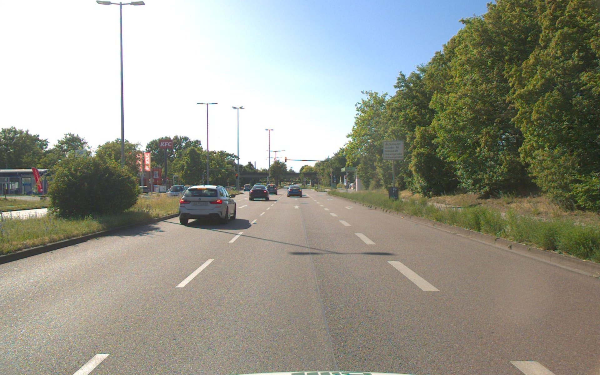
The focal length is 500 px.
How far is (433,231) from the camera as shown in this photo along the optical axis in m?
17.1

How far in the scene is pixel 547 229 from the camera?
36.1 feet

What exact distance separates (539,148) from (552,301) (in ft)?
52.8

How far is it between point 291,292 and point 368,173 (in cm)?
6626

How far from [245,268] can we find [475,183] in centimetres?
2378

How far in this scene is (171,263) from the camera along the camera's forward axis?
958 cm

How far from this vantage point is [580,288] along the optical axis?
302 inches

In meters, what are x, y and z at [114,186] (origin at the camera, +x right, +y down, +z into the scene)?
(-6.90, 0.06, 18.33)

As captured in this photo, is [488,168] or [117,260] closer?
[117,260]

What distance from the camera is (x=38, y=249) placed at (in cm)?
1093

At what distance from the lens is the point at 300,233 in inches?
609

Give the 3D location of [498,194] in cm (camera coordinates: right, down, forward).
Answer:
(1061, 51, 2760)

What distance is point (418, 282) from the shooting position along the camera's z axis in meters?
7.92

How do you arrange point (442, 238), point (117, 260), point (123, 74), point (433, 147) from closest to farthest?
point (117, 260) < point (442, 238) < point (123, 74) < point (433, 147)

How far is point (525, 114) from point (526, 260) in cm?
1110

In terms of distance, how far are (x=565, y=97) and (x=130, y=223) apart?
55.2ft

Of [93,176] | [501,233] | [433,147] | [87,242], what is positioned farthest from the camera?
[433,147]

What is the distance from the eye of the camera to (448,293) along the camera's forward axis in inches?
281

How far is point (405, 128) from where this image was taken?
141 ft

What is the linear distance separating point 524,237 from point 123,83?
20.4 m

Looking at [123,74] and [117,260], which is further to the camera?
[123,74]

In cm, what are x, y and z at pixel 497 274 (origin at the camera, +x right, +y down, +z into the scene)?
(337, 150, 885)

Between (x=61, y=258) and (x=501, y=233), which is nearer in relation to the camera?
(x=61, y=258)
